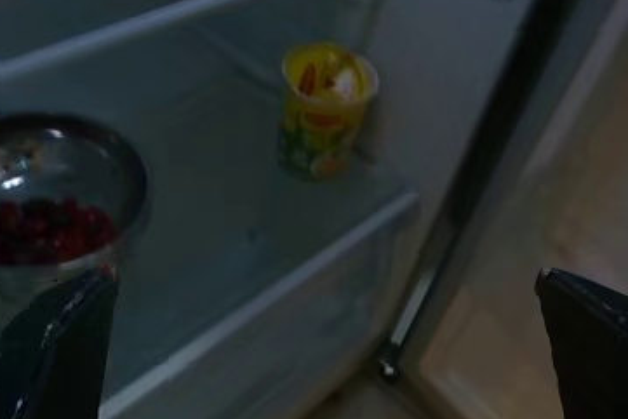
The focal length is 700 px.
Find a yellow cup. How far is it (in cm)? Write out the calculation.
Position in the image: (324, 108)
Endpoints: (290, 165), (342, 49)
Apparent size = sqrt((342 - 290)**2 + (165 - 49)**2) = 127 px
True size ~ 11.3 cm
Depth = focal length * true size / apparent size = 700 * 11.3 / 127 = 62.3 cm
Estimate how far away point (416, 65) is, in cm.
59.5
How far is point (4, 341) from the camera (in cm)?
8.4
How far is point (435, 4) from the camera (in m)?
0.555
